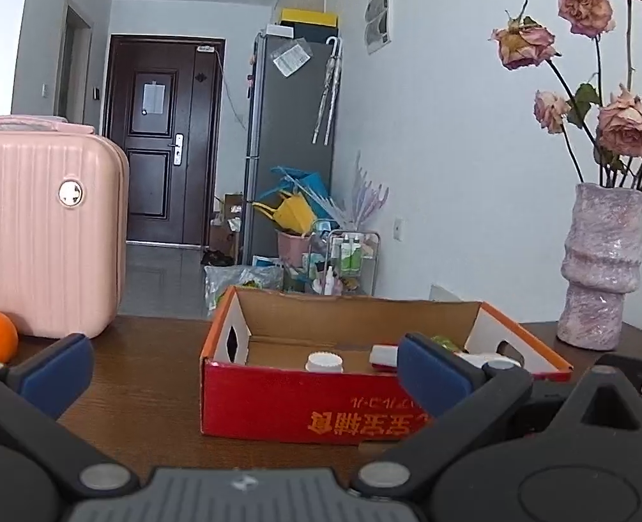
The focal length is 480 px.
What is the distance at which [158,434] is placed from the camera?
1.166ft

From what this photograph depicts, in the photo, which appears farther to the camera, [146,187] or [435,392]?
[146,187]

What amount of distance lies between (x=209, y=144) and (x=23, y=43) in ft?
8.08

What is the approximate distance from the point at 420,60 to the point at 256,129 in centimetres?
146.0

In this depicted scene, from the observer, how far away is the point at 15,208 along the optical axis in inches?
16.67

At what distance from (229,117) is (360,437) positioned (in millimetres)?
4552

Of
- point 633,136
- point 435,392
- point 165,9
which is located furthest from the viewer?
point 165,9

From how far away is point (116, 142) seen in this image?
14.245 feet

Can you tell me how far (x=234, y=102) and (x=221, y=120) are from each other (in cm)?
22.3

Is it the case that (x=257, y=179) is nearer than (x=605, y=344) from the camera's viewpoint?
No

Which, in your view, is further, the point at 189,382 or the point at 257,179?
the point at 257,179

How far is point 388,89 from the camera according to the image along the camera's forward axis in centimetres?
213.3

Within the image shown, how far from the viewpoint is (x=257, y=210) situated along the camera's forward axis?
3.04m

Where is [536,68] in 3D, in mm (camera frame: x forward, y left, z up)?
(1085, -579, 477)

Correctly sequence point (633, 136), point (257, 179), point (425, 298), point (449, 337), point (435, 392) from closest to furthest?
point (435, 392) → point (633, 136) → point (449, 337) → point (425, 298) → point (257, 179)

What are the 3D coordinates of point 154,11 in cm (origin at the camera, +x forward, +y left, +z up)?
(409.2, 160.7, 248.3)

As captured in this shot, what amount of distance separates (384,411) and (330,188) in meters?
2.84

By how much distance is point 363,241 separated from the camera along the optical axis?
2.15m

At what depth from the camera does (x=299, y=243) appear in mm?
2645

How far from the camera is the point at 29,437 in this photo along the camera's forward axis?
2.47 inches

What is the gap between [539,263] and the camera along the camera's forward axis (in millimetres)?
1109

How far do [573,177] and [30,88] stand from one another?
290.3 cm

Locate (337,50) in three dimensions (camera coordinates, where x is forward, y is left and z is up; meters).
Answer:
(2.952, -0.141, 1.376)
